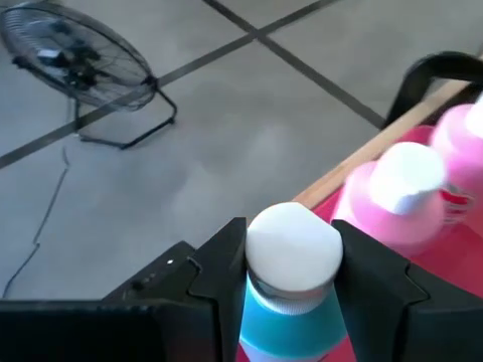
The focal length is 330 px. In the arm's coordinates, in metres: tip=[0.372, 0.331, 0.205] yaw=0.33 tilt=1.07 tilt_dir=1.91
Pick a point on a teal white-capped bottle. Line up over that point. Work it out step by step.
Teal white-capped bottle: at (292, 331)
Going straight down, the gripper lands at: (289, 240)
Error right in the image ~ 0.000 m
Error up in the image ~ -0.028 m
Image right, in the arm's axes = (cos(yaw), sin(yaw)) = (cos(0.33), sin(0.33)) = (0.946, 0.324)
Image up, in the arm's axes = (-sin(yaw), cos(yaw)) = (-0.324, 0.946)
Move = error right * image right + error up * image up = 0.000 * (0.946, 0.324) + (-0.028) * (-0.324, 0.946) = (0.009, -0.026) m
New position = tip + move = (0.372, 0.331) + (0.009, -0.026) = (0.381, 0.305) m
Distance to move = sqrt(0.009**2 + (-0.026)**2) = 0.028 m
Lined up already (within 0.02 m)? 0.028 >= 0.02, so no
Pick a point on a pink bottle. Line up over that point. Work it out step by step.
Pink bottle: at (390, 202)
Going straight down, the gripper lands at: (289, 240)
Error right in the image ~ 0.047 m
Error up in the image ~ 0.030 m
Image right, in the arm's axes = (cos(yaw), sin(yaw)) = (cos(0.33), sin(0.33)) = (0.946, 0.324)
Image up, in the arm's axes = (-sin(yaw), cos(yaw)) = (-0.324, 0.946)
Move = error right * image right + error up * image up = 0.047 * (0.946, 0.324) + 0.030 * (-0.324, 0.946) = (0.035, 0.044) m
New position = tip + move = (0.372, 0.331) + (0.035, 0.044) = (0.407, 0.375) m
Distance to move = sqrt(0.035**2 + 0.044**2) = 0.056 m
Lined up already (within 0.02 m)? 0.056 >= 0.02, so no
